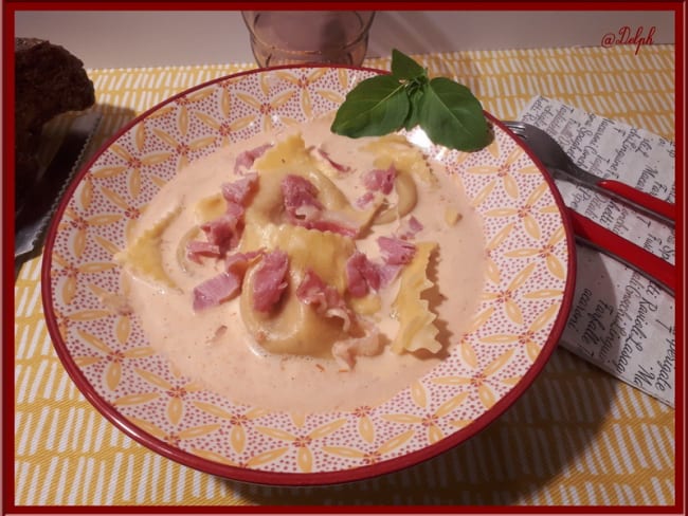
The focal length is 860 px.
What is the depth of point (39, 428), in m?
0.379
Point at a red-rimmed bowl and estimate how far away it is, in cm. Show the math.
Location: (284, 435)
Endpoints: (42, 274), (563, 320)
Apparent size = √((563 − 42)² + (320 − 274)²) = 523 px
True size ≈ 22.4 cm
Depth = focal length × true size ÷ apparent size = 860 × 22.4 ÷ 523 = 36.8 cm
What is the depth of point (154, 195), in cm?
42.6
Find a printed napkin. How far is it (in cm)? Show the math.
Location: (604, 282)
Endpoints: (596, 115), (643, 390)
Apparent size = √((643 − 596)² + (390 − 115)²) = 279 px
True size ≈ 13.1 cm
Depth = focal length × true size ÷ apparent size = 860 × 13.1 ÷ 279 = 40.4 cm
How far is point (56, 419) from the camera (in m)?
0.381
